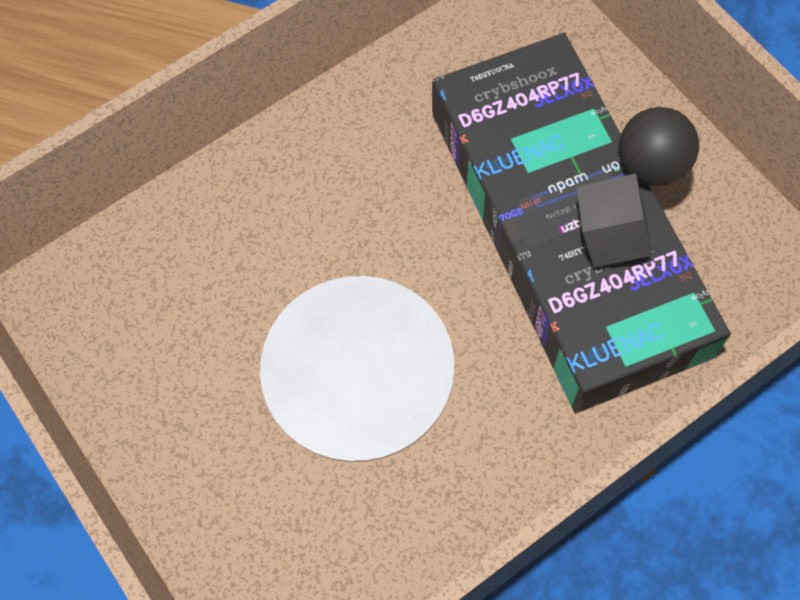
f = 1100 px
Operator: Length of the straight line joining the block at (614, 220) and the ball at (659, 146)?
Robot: 0.048m
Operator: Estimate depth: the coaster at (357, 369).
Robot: 0.568m
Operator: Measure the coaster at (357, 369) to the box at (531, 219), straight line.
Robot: 0.118m
